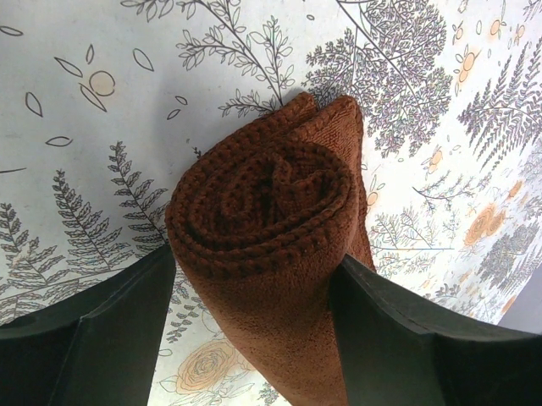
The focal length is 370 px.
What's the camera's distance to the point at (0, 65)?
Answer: 0.089 meters, roughly.
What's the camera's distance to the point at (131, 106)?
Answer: 0.113 meters, roughly.
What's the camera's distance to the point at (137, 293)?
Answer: 0.102 meters, roughly.
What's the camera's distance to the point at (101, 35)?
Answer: 0.099 meters, roughly.
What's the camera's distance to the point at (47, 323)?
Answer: 0.070 meters, roughly.
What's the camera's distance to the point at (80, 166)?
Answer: 0.112 meters, roughly.
